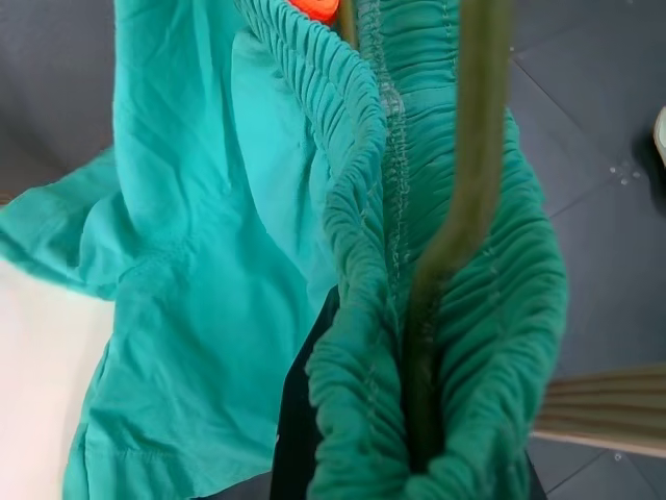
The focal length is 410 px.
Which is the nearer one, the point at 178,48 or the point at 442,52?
the point at 442,52

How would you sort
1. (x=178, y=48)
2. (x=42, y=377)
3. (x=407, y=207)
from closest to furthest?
(x=407, y=207)
(x=178, y=48)
(x=42, y=377)

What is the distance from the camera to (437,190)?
0.088 meters

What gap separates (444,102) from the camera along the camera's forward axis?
3.99 inches

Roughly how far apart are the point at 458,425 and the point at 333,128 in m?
0.075

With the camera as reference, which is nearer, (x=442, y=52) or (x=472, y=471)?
(x=472, y=471)

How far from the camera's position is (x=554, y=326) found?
0.068 meters

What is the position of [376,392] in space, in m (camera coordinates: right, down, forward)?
(0.007, 0.022, 0.064)

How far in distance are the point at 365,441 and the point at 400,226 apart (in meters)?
0.042

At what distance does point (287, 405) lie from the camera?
6.7 cm

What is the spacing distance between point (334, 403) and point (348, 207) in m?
0.033

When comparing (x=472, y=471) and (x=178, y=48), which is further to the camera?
(x=178, y=48)

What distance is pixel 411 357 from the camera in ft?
0.222

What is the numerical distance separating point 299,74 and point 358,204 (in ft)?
0.187

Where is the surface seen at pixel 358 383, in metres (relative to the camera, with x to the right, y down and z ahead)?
(0.005, 0.020, 0.063)

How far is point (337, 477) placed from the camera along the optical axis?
2.29 inches

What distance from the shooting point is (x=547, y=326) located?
0.223 ft

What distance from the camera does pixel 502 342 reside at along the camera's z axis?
0.068m

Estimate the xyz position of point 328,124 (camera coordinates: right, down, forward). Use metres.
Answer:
(0.000, -0.033, 0.107)

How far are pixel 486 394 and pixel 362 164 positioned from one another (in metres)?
0.047

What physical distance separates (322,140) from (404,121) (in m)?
0.023

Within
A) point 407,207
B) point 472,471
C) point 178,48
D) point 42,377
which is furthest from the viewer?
point 42,377

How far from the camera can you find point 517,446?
6.1cm
